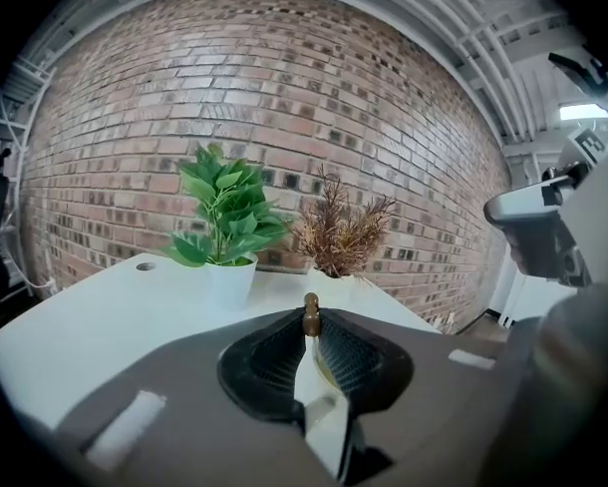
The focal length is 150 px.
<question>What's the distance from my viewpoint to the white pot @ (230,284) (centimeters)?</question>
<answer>About 23 cm</answer>
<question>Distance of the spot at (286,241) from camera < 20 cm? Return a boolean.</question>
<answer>False</answer>
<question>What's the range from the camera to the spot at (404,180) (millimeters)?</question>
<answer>About 511 mm</answer>
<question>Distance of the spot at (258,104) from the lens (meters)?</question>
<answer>About 0.35 m</answer>
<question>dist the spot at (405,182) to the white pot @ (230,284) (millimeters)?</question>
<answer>About 679 mm</answer>
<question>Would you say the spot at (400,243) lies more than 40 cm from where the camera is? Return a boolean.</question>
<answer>True</answer>
